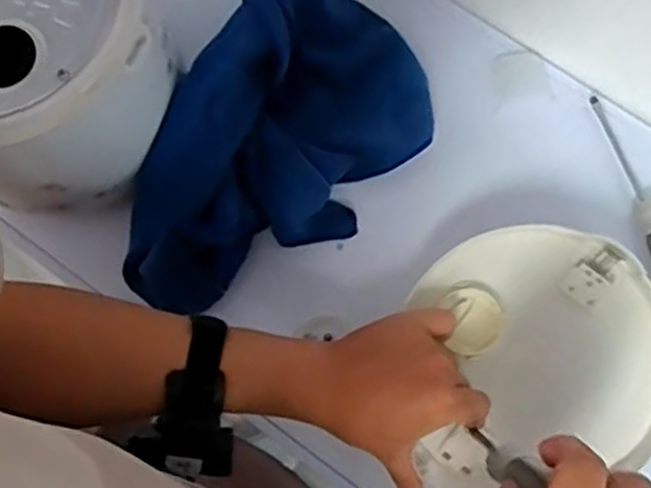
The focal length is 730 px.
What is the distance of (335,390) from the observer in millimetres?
472

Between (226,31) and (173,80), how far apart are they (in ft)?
0.18

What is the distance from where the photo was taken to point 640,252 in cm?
59.7

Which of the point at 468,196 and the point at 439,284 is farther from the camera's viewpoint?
the point at 468,196

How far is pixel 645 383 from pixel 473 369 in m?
0.12

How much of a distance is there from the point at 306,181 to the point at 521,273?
0.18 m

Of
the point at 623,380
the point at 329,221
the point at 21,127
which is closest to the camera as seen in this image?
the point at 21,127

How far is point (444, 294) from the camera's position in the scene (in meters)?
0.56

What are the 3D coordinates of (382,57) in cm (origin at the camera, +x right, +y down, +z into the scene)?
(4.7, -15.3, 61.4)

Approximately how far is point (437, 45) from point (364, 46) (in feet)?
0.30

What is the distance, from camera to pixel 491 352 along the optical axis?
55.8cm

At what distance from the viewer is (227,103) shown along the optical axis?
572 millimetres

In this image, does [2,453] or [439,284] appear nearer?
[2,453]

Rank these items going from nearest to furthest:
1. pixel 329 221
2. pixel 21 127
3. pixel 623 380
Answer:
pixel 21 127 < pixel 623 380 < pixel 329 221

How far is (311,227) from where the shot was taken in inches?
23.65

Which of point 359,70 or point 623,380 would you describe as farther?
point 359,70

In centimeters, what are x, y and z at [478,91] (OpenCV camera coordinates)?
(13.3, -13.3, 64.8)

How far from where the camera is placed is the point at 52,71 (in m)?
0.45

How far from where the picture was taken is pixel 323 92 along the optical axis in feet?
2.00

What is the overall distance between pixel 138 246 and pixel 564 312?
1.078 feet

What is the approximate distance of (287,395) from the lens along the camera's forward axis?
46.6 cm

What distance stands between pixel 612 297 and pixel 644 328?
32mm

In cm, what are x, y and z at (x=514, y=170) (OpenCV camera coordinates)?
(16.0, -6.2, 62.2)
